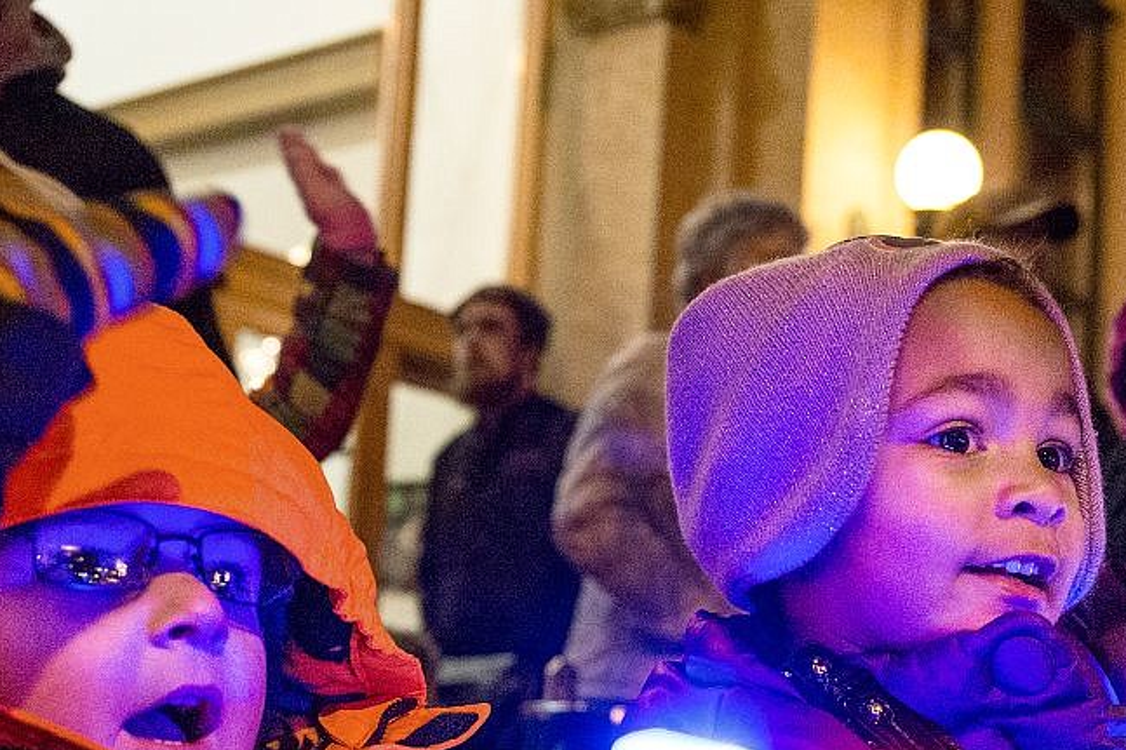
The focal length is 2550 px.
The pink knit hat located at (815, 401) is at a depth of 120 cm.
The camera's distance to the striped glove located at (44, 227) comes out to 93 cm.
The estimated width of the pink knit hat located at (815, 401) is 20 cm.
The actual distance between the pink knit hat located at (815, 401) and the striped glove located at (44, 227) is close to 40 cm.
